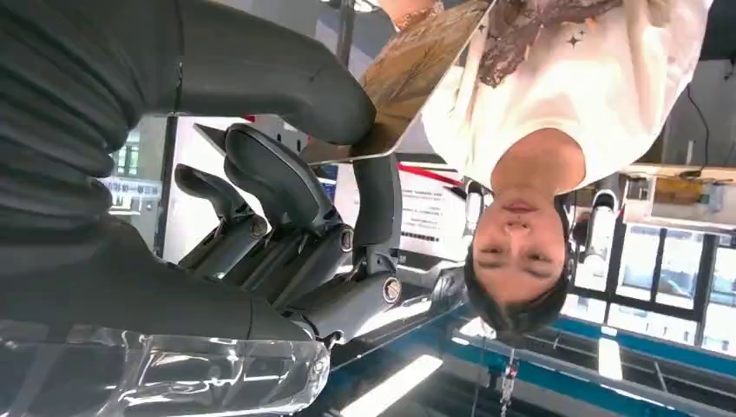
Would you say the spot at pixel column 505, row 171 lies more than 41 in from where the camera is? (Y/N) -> N
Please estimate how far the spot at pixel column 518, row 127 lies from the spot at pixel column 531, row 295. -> 11.4 in
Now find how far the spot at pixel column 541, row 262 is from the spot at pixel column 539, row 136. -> 8.7 in
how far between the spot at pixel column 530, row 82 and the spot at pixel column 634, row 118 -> 6.8 in
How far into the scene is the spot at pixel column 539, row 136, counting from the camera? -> 25.3 in
